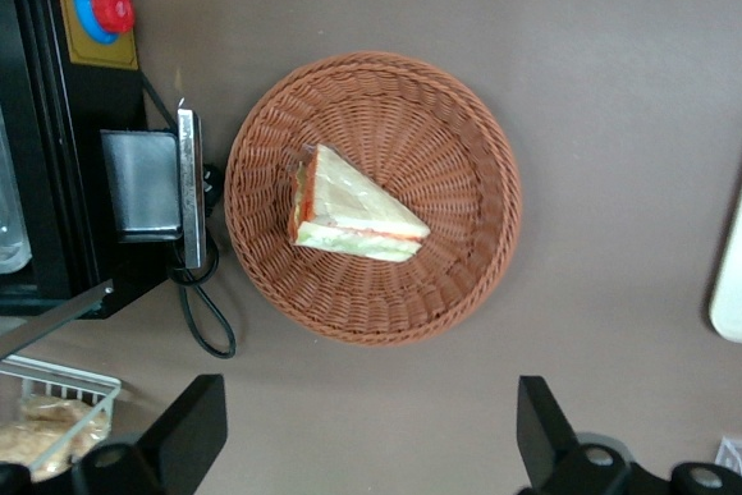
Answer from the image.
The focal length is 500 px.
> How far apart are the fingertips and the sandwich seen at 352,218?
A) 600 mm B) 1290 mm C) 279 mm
C)
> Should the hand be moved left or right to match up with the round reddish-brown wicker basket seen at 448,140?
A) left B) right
B)
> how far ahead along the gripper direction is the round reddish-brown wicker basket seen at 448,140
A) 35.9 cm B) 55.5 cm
A)
